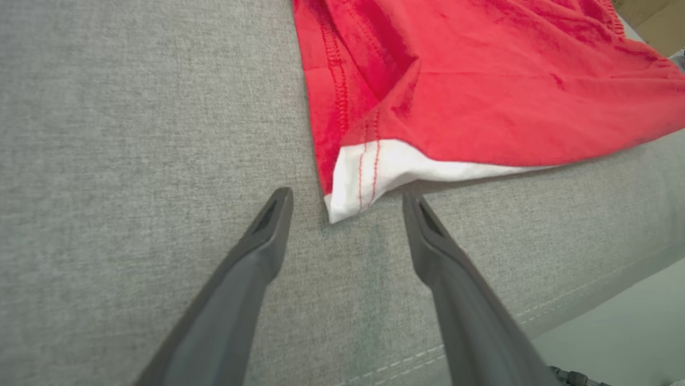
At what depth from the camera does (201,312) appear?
6.1cm

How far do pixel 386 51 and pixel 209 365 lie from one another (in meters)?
0.134

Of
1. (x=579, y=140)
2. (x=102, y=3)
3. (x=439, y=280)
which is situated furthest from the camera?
(x=579, y=140)

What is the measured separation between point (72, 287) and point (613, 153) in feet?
1.005

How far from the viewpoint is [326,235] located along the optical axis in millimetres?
110

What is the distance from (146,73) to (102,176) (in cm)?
4.3

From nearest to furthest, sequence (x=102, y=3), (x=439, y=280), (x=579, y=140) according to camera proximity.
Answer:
(x=439, y=280) → (x=102, y=3) → (x=579, y=140)

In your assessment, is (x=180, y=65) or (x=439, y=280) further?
(x=180, y=65)

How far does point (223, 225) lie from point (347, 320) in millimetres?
58

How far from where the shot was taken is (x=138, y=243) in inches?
3.36

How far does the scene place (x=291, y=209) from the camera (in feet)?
0.327

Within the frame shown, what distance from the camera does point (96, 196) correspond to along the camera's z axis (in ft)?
0.277

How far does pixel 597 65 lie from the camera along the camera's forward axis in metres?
0.197

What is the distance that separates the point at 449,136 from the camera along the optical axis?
0.137m

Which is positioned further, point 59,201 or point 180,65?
point 180,65

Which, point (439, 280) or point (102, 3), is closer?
point (439, 280)

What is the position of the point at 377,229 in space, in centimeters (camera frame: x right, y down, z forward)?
(1.5, 1.6, 11.9)

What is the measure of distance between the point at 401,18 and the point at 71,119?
135 millimetres

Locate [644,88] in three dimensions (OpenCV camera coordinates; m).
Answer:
(0.221, -0.076, 0.191)

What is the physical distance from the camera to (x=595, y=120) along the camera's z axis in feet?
0.570

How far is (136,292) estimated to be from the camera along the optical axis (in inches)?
3.23

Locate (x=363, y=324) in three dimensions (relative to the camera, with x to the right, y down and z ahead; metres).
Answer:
(0.008, 0.050, 0.108)

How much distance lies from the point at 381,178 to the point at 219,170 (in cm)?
6.1
